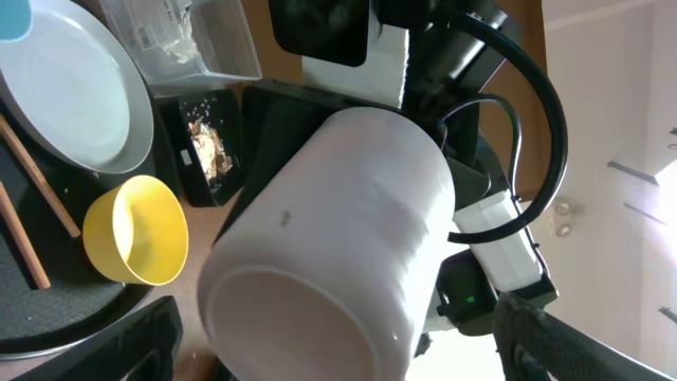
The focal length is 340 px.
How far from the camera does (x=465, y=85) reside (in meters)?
0.22

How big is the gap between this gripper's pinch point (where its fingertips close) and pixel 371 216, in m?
0.03

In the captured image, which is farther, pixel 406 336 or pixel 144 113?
pixel 144 113

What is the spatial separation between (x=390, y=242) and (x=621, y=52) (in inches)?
106.70

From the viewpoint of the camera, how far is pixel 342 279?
0.229ft

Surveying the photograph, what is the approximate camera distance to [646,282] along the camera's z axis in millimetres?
2503

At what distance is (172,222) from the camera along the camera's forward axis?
0.42m

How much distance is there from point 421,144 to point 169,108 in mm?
481

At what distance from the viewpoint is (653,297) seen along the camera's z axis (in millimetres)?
2479

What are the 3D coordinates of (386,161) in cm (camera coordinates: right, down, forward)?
(1.5, -1.0, 11.0)

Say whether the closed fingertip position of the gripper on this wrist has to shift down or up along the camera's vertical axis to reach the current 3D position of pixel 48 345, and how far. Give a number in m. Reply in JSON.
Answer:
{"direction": "down", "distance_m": 0.089}

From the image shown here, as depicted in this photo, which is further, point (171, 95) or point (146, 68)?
point (171, 95)

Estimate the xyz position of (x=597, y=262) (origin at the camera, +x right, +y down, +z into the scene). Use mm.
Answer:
(1956, 545, 2579)

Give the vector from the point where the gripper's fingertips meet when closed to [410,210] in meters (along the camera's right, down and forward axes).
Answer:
(0.021, -0.028, 0.002)

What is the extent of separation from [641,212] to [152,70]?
307.1 centimetres

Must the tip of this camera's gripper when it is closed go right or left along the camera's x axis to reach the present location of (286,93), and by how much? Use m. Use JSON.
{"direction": "left", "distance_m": 0.023}

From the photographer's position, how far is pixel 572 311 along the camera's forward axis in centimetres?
272.5

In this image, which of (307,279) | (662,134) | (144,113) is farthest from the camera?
(662,134)

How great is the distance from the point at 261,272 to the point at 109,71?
1.526 ft

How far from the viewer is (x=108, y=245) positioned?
1.046ft

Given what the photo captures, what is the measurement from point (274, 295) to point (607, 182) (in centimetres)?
297.5

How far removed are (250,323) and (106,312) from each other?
341mm

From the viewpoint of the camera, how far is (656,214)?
2.27 meters

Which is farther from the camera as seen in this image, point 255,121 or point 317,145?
point 255,121

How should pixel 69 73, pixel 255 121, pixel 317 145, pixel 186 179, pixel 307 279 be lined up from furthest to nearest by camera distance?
pixel 186 179 > pixel 69 73 > pixel 255 121 > pixel 317 145 > pixel 307 279

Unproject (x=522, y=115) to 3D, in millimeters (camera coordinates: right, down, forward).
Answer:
(486, -200, 908)

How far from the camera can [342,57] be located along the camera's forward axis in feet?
0.48
